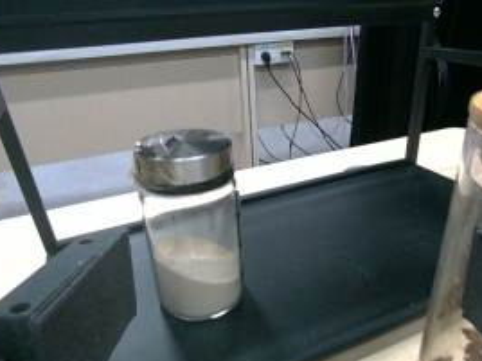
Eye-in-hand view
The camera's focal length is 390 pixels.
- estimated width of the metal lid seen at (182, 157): 4.9 centimeters
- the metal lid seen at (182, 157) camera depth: 19.7 centimeters
